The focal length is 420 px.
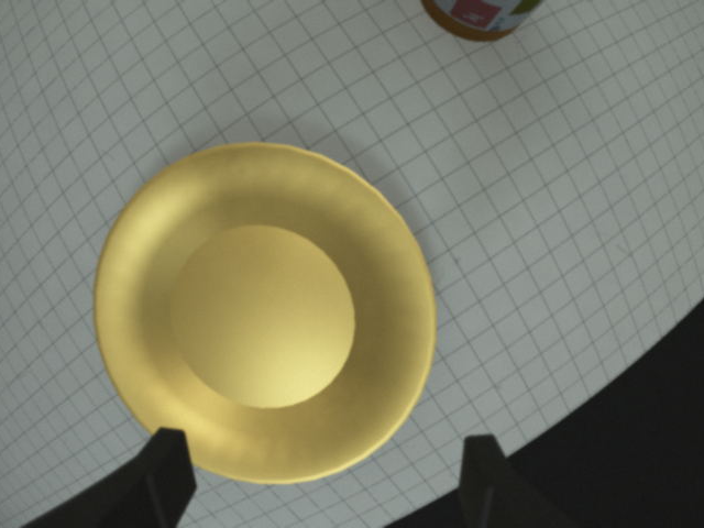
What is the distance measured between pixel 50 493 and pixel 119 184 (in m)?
0.219

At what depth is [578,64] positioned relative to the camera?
0.181 m

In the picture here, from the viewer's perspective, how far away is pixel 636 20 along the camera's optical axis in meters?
0.177

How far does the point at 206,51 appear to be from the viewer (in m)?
0.178

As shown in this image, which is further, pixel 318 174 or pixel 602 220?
pixel 602 220

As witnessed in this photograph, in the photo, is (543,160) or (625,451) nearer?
(543,160)

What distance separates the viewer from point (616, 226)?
0.634 ft

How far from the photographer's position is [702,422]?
3.003 feet

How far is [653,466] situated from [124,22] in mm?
1459

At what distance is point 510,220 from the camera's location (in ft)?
0.629

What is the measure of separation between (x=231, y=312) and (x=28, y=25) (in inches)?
8.41

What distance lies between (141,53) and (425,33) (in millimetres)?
141

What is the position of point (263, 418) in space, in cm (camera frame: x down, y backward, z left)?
(7.6, -19.6, 4.4)

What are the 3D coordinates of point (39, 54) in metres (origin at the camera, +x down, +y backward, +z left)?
(-0.118, -0.173, 0.179)

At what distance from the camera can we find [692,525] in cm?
98.4

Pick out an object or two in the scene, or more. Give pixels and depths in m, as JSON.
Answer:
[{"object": "plate", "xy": [265, 311], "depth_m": 0.191}]

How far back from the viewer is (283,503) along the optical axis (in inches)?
8.27

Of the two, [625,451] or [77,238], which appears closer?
[77,238]
